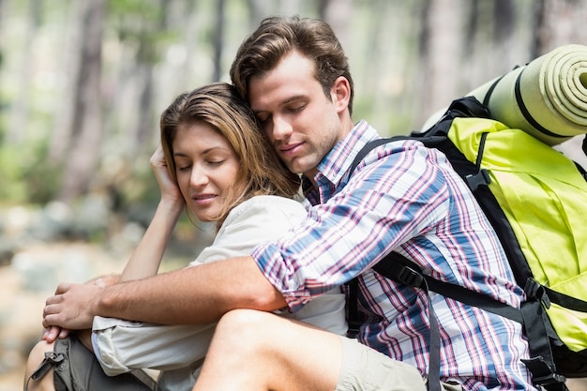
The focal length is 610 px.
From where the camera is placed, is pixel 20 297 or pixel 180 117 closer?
pixel 180 117

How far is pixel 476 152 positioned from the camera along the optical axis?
216 cm

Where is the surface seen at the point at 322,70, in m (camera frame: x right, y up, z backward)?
(0.12, 0.50, -2.47)

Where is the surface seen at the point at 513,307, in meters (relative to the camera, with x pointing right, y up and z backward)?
(0.76, -0.38, -2.10)

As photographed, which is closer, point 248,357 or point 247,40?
point 248,357

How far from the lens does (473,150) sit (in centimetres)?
217

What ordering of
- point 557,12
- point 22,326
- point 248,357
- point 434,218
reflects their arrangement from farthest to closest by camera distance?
point 22,326, point 557,12, point 434,218, point 248,357

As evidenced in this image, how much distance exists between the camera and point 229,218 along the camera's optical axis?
224 centimetres

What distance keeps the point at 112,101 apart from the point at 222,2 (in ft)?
26.3

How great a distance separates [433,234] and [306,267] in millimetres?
524

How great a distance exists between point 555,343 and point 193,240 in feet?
28.3

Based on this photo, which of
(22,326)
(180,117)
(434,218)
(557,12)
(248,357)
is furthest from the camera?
(22,326)

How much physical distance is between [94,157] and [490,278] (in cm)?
1064

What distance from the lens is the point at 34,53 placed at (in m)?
25.6

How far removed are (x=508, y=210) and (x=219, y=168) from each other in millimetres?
1087

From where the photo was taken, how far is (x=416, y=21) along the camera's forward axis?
28.6 metres

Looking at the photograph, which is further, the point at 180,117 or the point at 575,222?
the point at 180,117

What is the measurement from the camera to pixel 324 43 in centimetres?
248

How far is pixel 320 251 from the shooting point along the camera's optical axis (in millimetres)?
1814

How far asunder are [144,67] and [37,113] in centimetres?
387

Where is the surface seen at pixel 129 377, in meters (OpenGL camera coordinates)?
(-0.60, -0.67, -2.24)

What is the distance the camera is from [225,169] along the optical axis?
240 cm

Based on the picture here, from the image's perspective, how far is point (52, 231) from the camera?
1035 centimetres
